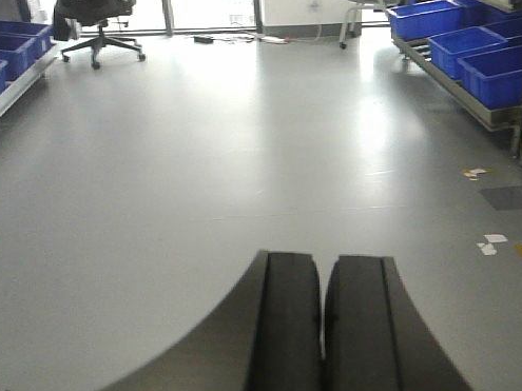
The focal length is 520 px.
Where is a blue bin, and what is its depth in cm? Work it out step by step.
Pixel: (445, 44)
Opposite edges: (431, 60), (507, 43)
Apparent size = √((507 - 431)² + (60 - 43)²) = 78 px
Real size ≈ 43.0 cm
Depth = focal length × real size / apparent size = 520 × 43.0 / 78 = 286.7 cm
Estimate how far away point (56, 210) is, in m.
2.07
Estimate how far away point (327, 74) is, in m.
3.67
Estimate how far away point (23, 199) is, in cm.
215.8
